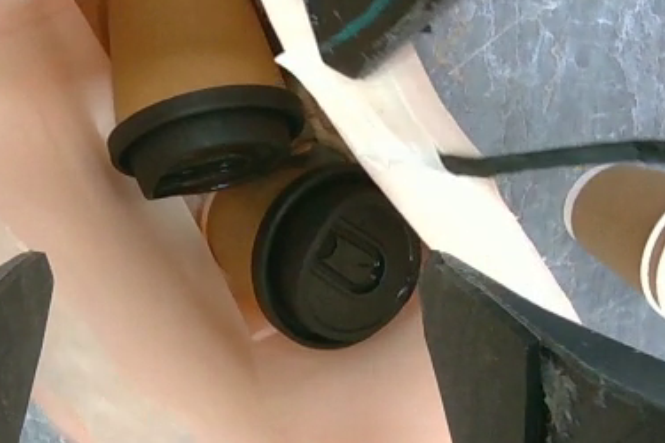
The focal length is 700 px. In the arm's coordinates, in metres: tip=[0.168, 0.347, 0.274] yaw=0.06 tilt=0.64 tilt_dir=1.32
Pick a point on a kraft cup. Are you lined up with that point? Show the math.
Kraft cup: pixel (208, 117)
Where the gripper would land if it went straight down: (159, 135)
Offset right in the picture ≈ 0.019 m
Offset up in the picture ≈ 0.008 m
Picture right, in the arm's axes = (cos(yaw), sin(yaw)) = (cos(0.06), sin(0.06)) = (0.998, 0.060)
Picture up, in the arm's axes = (-sin(yaw), cos(yaw)) = (-0.060, 0.998)
Move = offset right × picture right + offset up × picture up = 0.019 × (0.998, 0.060) + 0.008 × (-0.060, 0.998) = (0.018, 0.009) m
Target = tip + move = (0.168, 0.347) + (0.018, 0.009) = (0.186, 0.356) m
Length of the move = √(0.018² + 0.009²) = 0.02012 m
Lined up (within 0.02 m)? 0.02012 ≥ 0.02, so no
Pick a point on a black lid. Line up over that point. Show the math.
Black lid: pixel (339, 254)
Where the gripper would land if it went straight down: (159, 135)
Offset right in the picture ≈ 0.076 m
Offset up in the picture ≈ -0.056 m
Picture right, in the arm's axes = (cos(yaw), sin(yaw)) = (cos(0.06), sin(0.06)) = (0.998, 0.060)
Picture up, in the arm's axes = (-sin(yaw), cos(yaw)) = (-0.060, 0.998)
Move = offset right × picture right + offset up × picture up = 0.076 × (0.998, 0.060) + (-0.056) × (-0.060, 0.998) = (0.079, -0.051) m
Target = tip + move = (0.168, 0.347) + (0.079, -0.051) = (0.247, 0.296) m
Length of the move = √(0.079² + (-0.051)²) = 0.094 m
Lined up to begin with (within 0.02 m)? 0.094 ≥ 0.02, so no
